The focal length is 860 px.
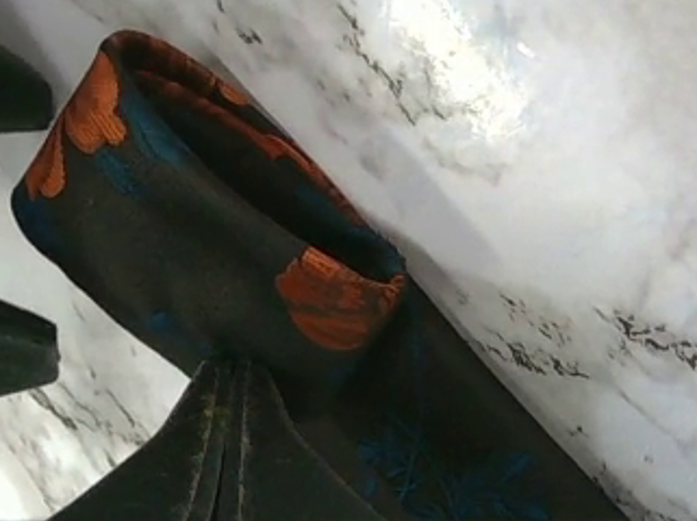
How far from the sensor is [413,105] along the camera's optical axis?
0.468ft

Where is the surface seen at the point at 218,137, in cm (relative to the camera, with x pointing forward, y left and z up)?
(14.1, 2.2, 2.0)

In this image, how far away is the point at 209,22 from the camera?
0.155 m

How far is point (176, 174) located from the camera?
5.09 inches

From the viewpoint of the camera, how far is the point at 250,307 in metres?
0.134

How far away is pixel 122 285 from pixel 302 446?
0.170 ft

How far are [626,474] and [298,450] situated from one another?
0.071m

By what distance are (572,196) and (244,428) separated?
2.51 inches

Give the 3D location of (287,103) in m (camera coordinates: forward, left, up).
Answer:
(0.153, 0.011, 0.028)

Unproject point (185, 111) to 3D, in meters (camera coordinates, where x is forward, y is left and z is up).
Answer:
(0.139, 0.027, 0.024)

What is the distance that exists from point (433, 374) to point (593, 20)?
0.200 feet

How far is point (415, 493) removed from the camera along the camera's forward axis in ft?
0.482

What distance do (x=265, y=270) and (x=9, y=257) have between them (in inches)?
3.76

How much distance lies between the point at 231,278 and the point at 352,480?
44 mm

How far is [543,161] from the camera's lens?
13.6 centimetres

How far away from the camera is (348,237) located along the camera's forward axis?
0.480 ft

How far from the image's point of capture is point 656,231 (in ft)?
0.435

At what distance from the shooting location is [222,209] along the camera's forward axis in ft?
0.427
